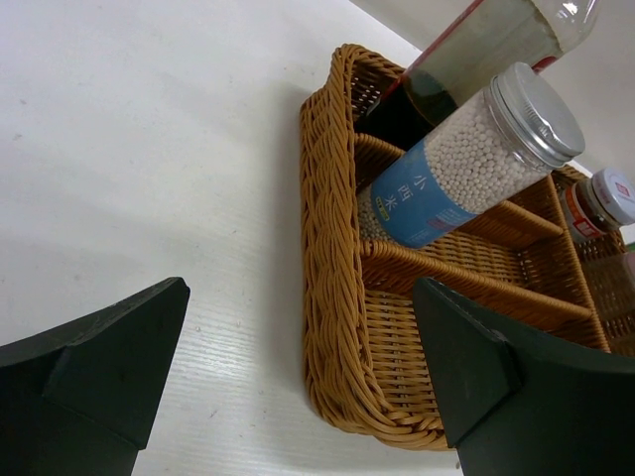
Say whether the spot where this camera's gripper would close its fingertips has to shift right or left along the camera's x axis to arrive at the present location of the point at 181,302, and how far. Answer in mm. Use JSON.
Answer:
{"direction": "left", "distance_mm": 44}

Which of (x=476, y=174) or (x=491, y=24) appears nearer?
(x=476, y=174)

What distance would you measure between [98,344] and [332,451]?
0.596 ft

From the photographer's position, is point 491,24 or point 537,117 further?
point 491,24

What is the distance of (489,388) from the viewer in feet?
0.29

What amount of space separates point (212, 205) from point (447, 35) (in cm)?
19.6

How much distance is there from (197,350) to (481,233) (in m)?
0.29

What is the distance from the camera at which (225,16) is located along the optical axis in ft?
1.12

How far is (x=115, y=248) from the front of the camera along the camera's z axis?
212 mm

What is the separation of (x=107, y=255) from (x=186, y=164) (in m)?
0.08

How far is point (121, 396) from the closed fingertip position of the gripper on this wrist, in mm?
71

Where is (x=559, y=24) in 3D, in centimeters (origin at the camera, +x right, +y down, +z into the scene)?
(14.4, -12.7, 22.2)

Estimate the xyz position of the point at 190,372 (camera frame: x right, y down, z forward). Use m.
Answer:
(-0.064, 0.069, 0.206)

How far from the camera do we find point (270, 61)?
34.5 cm

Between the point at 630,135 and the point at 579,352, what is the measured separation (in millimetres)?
776

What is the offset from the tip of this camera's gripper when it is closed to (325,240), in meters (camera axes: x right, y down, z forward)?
(0.014, -0.018, 0.091)

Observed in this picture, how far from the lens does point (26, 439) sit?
6.7 cm

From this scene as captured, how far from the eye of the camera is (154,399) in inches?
4.73

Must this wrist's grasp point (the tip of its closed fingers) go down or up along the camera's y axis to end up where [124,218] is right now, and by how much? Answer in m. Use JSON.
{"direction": "up", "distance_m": 0.031}

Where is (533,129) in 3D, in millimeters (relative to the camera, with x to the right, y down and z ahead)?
(107, -55, 183)

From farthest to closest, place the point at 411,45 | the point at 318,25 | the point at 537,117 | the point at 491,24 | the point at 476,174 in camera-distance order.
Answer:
the point at 411,45
the point at 318,25
the point at 491,24
the point at 476,174
the point at 537,117

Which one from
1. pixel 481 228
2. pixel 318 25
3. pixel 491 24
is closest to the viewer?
pixel 491 24

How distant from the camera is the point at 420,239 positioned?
0.25 meters

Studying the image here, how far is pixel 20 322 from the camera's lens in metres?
0.18

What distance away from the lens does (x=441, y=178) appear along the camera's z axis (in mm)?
218

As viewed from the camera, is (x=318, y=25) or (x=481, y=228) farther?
(x=318, y=25)

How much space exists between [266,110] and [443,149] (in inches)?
6.32
